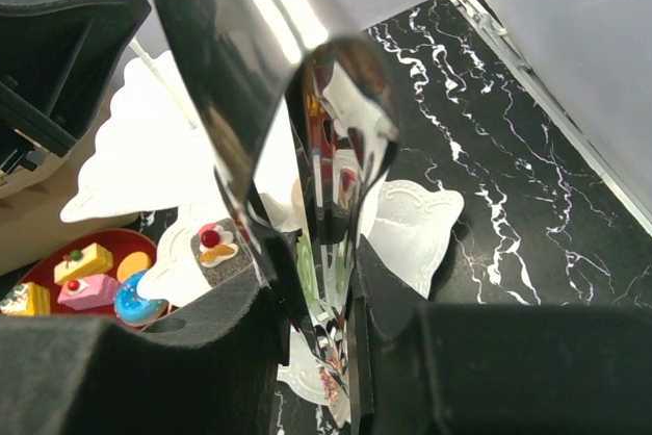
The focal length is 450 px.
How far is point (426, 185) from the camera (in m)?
0.518
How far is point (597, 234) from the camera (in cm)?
42.4
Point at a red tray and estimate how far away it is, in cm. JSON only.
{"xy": [122, 241], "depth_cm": 61.8}
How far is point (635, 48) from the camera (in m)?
0.353
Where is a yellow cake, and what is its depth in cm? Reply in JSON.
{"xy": [88, 262], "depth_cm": 58.1}
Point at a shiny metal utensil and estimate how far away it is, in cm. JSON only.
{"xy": [265, 7], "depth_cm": 6.4}
